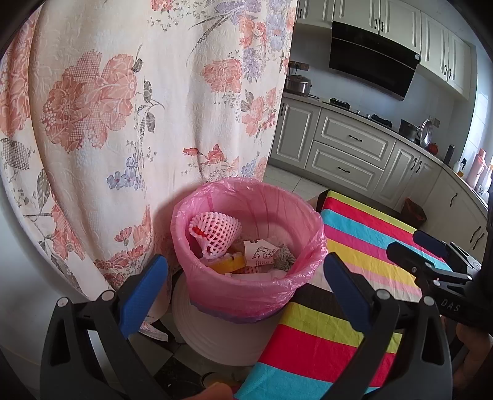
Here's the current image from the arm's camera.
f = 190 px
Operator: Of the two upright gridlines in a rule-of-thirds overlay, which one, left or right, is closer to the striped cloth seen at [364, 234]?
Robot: right
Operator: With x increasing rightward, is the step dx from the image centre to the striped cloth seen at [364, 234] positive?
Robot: yes
